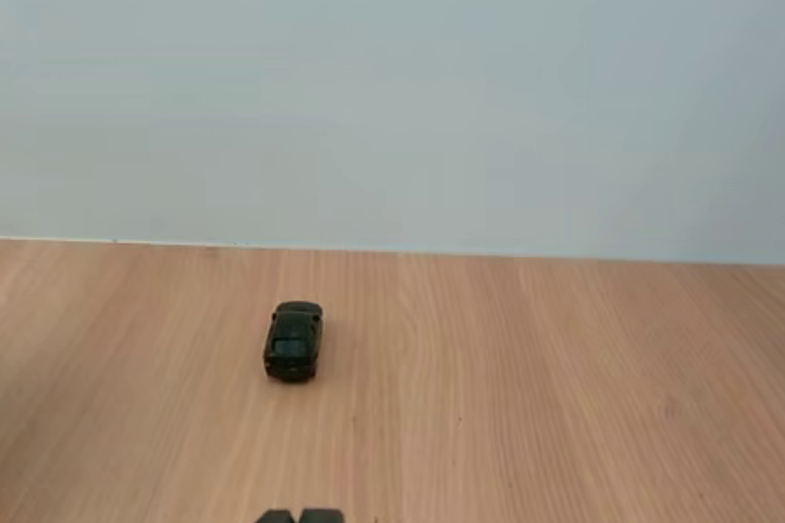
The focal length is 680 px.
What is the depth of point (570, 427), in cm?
33.8
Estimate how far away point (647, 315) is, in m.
0.43
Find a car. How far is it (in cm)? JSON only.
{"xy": [291, 338], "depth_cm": 35.9}
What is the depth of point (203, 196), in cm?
46.2
